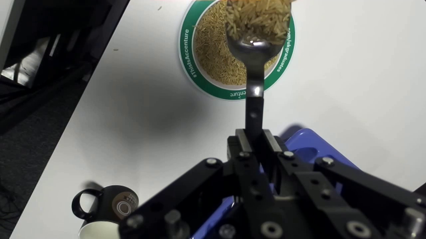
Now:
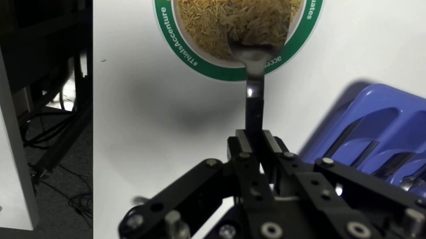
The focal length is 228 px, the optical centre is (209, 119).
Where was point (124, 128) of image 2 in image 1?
[107, 111]
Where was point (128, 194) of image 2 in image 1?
[82, 176]
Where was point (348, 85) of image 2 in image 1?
[289, 126]
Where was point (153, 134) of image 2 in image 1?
[132, 124]
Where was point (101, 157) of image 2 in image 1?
[71, 132]
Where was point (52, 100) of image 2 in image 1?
[6, 68]
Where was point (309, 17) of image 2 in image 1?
[278, 70]
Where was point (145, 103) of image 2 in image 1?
[136, 95]
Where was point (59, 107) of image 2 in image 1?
[11, 77]
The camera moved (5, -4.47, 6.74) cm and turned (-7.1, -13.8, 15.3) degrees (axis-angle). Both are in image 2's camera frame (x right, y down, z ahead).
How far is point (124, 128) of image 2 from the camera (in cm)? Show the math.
Match in image 1: (107, 111)
Lens distortion: small
With the camera's turn undone = (107, 111) rotated by (7.1, 13.8, -15.3) degrees = (164, 103)
Shift in x = 164 - 124 = 40 px
Pixels from centre = 164 - 209 = -45 px
Depth = (focal length * move right - pixels from centre * move ahead) / shift = (228 * 5 - (-45) * 6.74) / 40 = (1140 - (-303.3)) / 40 = 1443.3 / 40 = 36.1 cm
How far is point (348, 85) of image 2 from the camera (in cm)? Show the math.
Match in image 1: (289, 126)
Lens distortion: small
With the camera's turn undone = (289, 126) rotated by (7.1, 13.8, -15.3) degrees = (353, 65)
Shift in y = 65 - 85 = -20 px
Pixels from centre = 65 - 119 = -54 px
Depth = (focal length * move down - pixels from centre * move ahead) / shift = (228 * (-4.47) - (-54) * 6.74) / (-20) = (-1019.16 - (-363.96)) / (-20) = -655.2 / (-20) = 32.8 cm
